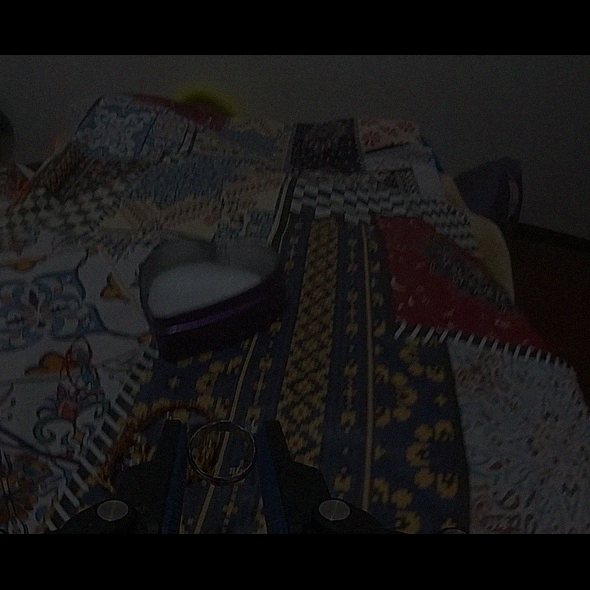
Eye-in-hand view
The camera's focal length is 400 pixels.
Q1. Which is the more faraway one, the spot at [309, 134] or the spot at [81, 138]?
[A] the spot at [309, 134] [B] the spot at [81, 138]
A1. [A]

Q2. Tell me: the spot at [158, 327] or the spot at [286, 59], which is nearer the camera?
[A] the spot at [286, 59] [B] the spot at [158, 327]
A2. [B]

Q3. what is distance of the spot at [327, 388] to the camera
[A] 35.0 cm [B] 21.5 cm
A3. [B]

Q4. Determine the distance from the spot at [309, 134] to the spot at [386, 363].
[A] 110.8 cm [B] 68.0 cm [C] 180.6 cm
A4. [B]

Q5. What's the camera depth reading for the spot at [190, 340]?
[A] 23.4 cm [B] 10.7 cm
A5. [A]

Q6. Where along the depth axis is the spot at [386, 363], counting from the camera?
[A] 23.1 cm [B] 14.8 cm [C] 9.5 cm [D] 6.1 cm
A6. [A]

